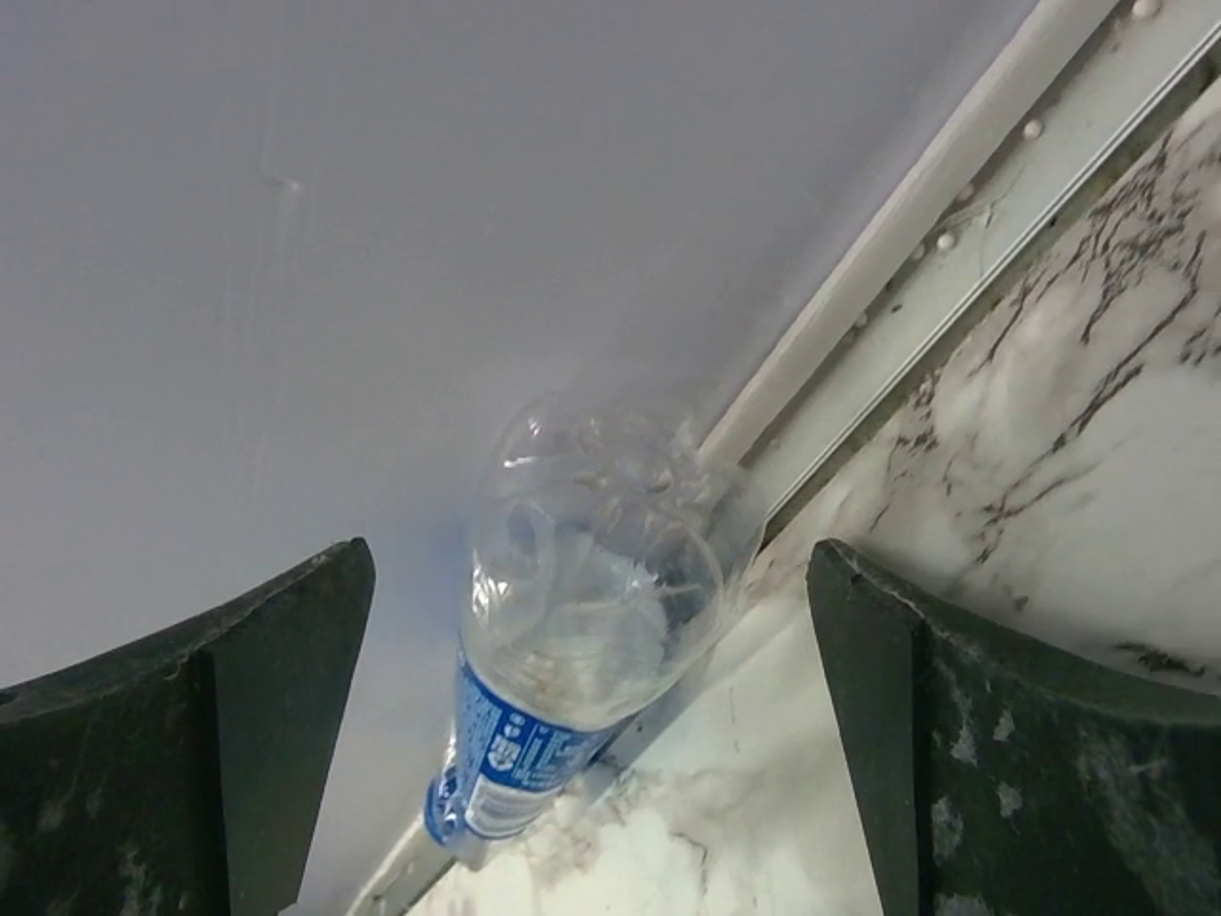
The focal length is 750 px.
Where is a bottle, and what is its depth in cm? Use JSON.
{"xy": [613, 539], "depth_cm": 14.9}
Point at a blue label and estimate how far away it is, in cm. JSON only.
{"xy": [519, 758], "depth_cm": 19.2}
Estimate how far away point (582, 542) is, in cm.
14.9
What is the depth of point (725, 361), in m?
0.18
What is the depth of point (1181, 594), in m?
0.10
